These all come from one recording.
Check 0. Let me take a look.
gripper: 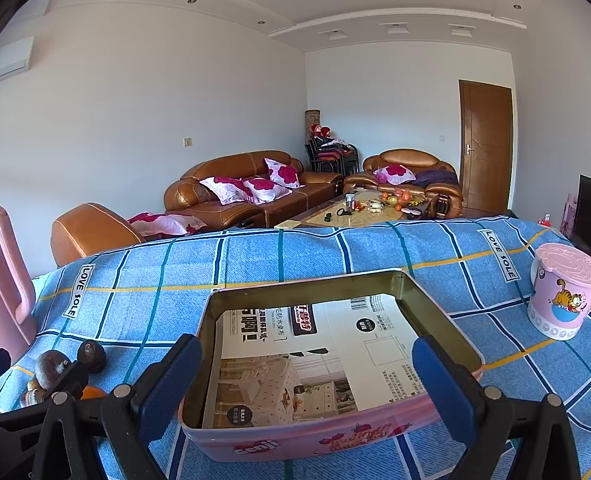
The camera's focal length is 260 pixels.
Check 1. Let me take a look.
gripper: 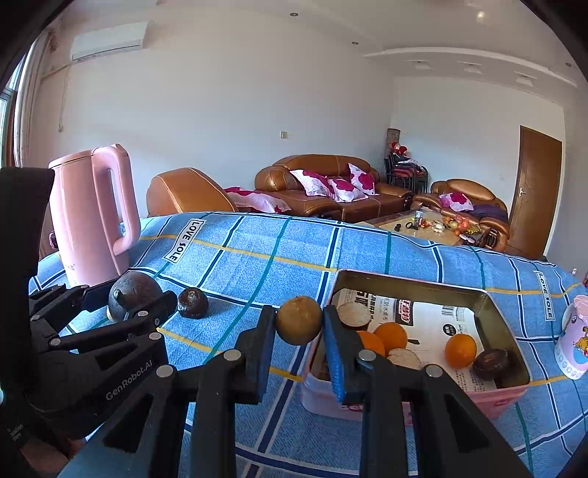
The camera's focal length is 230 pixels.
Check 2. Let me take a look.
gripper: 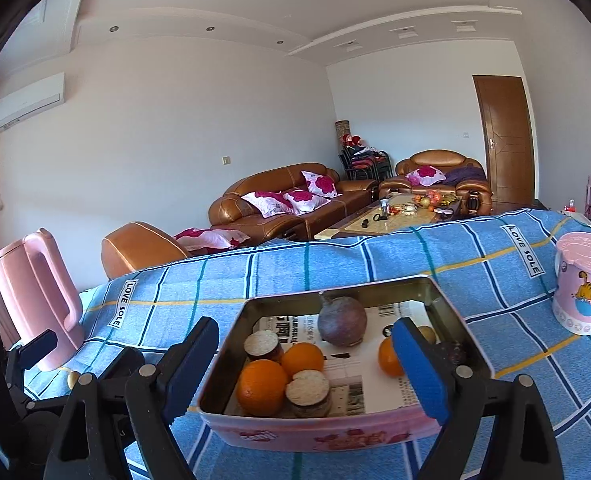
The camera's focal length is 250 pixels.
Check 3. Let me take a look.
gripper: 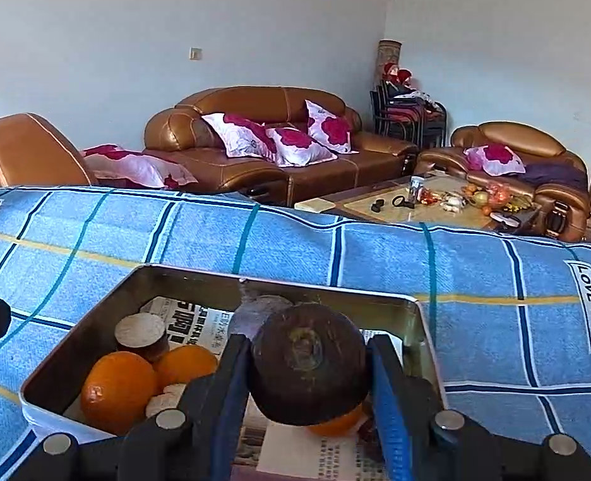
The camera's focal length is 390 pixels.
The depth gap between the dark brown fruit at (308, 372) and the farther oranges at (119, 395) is 0.06 m.
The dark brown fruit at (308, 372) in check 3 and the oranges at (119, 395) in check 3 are 0.11 m apart.
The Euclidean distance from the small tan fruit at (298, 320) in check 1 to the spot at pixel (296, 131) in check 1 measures 2.93 m.
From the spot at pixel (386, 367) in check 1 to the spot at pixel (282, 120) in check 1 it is 2.86 m.
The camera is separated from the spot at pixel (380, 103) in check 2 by 3.60 m.
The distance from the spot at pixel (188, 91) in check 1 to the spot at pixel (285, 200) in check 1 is 1.54 m.
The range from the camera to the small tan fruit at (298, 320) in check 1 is 0.11 m.
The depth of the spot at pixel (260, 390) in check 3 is 0.11 m.
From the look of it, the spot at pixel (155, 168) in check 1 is 1.75 m from the camera.
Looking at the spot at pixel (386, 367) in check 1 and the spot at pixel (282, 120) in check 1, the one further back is the spot at pixel (282, 120) in check 1.
